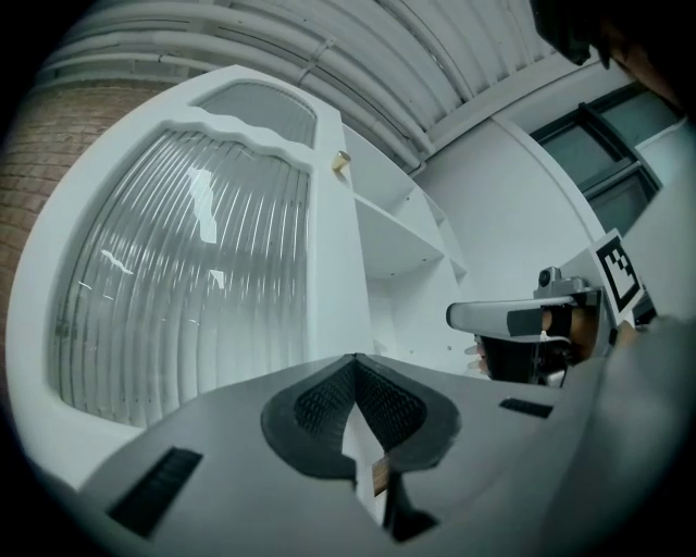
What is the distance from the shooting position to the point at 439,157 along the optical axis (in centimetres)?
107.5

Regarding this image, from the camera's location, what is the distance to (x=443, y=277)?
44.2cm

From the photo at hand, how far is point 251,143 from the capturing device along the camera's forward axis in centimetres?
13.8

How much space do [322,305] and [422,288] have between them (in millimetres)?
436

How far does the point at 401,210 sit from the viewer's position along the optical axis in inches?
23.46

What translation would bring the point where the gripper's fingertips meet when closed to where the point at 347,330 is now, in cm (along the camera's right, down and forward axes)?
(-0.9, -0.9, 2.1)

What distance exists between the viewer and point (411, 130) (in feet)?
2.544

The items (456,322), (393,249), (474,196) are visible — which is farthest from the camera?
(474,196)

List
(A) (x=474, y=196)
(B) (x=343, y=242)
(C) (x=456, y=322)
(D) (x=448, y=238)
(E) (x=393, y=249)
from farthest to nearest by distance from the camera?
(A) (x=474, y=196) → (D) (x=448, y=238) → (E) (x=393, y=249) → (B) (x=343, y=242) → (C) (x=456, y=322)

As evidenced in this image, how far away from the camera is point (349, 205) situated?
0.592ft

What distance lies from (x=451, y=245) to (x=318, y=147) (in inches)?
27.86

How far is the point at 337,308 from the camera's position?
5.28 inches

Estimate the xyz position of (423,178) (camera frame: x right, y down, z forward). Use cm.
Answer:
(62.8, -81.2, 118.7)

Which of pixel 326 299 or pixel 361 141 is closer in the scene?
pixel 326 299

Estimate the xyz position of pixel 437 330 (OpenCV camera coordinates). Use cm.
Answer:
(25.7, 15.7, 42.7)

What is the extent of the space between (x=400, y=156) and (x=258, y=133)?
1.155 meters

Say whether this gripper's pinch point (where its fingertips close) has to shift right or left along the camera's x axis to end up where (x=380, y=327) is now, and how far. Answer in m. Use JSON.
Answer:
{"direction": "right", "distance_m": 0.092}

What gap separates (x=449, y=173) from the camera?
1.008 m

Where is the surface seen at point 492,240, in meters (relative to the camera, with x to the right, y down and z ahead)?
(0.839, -0.204, 0.769)

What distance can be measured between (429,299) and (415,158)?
1090 millimetres

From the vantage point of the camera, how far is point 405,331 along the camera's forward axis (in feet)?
1.654

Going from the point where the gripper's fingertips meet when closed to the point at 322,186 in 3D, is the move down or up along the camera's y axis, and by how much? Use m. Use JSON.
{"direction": "up", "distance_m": 0.150}

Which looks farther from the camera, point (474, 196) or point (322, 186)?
point (474, 196)

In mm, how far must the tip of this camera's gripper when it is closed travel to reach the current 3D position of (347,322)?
29

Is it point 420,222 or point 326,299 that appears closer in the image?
point 326,299

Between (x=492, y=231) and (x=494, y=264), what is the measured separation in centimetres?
20.6

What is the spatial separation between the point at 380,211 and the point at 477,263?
2.971 feet
